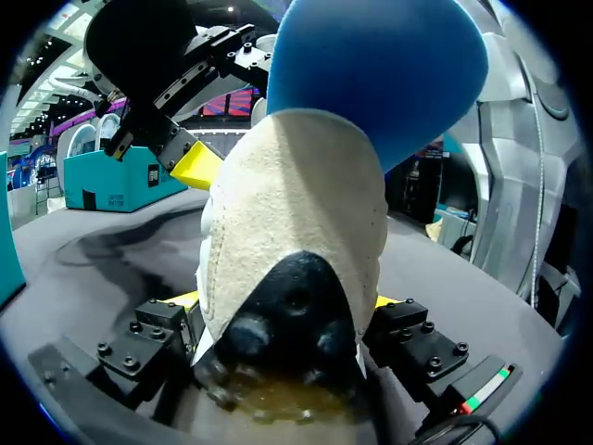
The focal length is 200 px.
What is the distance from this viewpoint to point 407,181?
420.6cm

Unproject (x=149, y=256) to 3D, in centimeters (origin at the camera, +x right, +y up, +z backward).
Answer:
(-16.2, -4.0, -18.1)

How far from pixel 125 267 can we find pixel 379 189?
9.10 inches

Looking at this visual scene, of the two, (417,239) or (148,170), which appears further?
(148,170)

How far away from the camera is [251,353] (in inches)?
1.92

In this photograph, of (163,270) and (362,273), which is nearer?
(362,273)

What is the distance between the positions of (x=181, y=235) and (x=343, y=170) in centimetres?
26.0

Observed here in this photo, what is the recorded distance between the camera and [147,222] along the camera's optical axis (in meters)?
0.28

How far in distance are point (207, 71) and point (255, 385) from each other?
170mm

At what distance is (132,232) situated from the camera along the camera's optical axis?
232mm

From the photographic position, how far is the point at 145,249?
194 mm

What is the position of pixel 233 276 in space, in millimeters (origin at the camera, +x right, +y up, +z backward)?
(-17, -16, -55)

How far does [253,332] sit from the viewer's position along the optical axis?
0.164 ft

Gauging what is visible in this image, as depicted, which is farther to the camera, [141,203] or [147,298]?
[141,203]

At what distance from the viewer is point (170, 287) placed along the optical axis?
0.14 metres

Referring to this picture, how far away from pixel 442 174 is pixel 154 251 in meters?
1.43

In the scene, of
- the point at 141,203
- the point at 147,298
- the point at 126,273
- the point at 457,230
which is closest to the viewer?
the point at 147,298

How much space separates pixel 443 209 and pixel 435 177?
3.16m

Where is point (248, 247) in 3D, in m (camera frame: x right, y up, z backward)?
(-0.012, -0.007, -0.056)

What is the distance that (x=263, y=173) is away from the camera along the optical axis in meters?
0.06

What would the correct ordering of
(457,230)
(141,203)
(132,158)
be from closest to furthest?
(132,158)
(141,203)
(457,230)

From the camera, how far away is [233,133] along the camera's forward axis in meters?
4.70

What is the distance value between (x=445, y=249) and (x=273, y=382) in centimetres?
37.8
